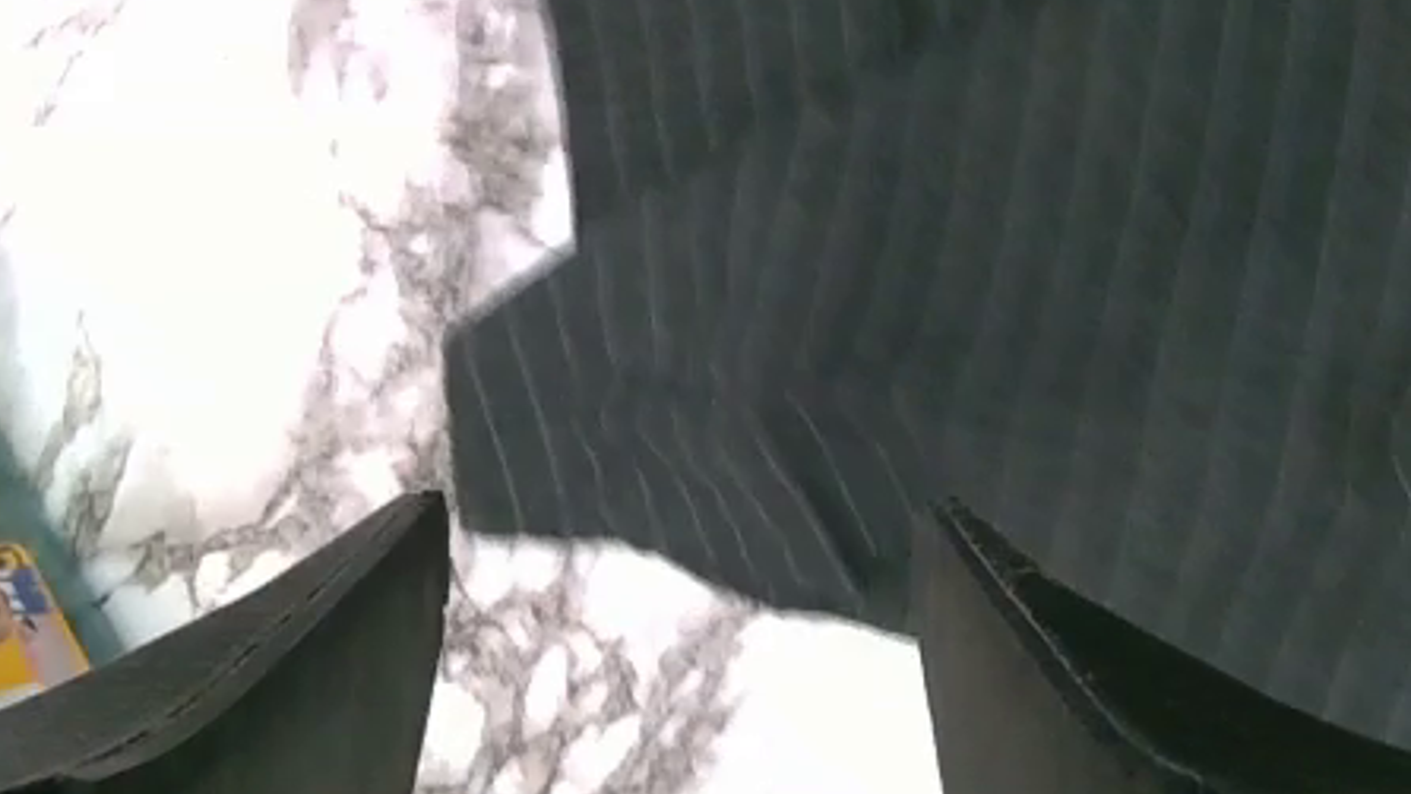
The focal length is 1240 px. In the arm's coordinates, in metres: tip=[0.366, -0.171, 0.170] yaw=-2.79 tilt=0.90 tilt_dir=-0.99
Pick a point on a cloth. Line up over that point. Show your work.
Cloth: pixel (1146, 36)
Going straight down, the gripper lands at: (886, 444)
Error right in the picture: about 0.060 m
Error up in the picture: about 0.090 m
Picture right, in the arm's axes = (cos(yaw), sin(yaw)) = (cos(-2.79), sin(-2.79)) = (-0.939, -0.344)
Picture up, in the arm's axes = (-sin(yaw), cos(yaw)) = (0.344, -0.939)
Move = error right * picture right + error up * picture up = 0.060 * (-0.939, -0.344) + 0.090 * (0.344, -0.939) = (-0.025, -0.105) m
New position = tip + move = (0.366, -0.171) + (-0.025, -0.105) = (0.341, -0.276) m
Length of the move = sqrt((-0.025)^2 + (-0.105)^2) = 0.108 m
Lined up to begin with (within 0.02 m)? 0.108 >= 0.02, so no
